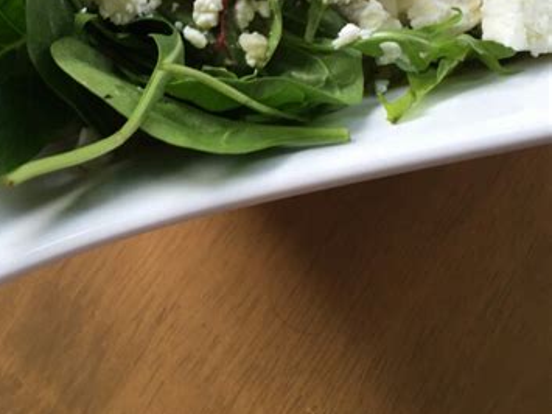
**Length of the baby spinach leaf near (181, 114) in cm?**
7.2

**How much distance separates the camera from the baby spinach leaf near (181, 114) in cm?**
36.1

